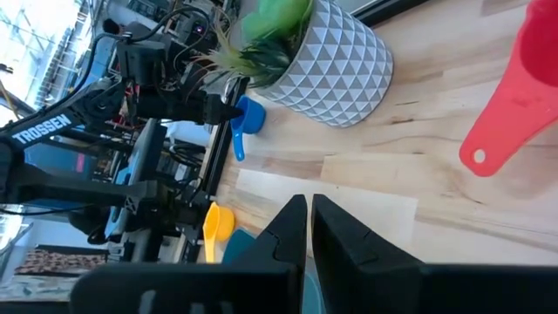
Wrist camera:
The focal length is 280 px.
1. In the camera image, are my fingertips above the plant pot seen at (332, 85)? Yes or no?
No.
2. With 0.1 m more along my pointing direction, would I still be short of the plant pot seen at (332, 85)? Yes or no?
Yes.
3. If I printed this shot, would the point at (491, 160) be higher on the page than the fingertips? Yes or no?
Yes.
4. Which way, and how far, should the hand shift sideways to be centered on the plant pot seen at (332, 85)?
From here, 4.3 cm right.
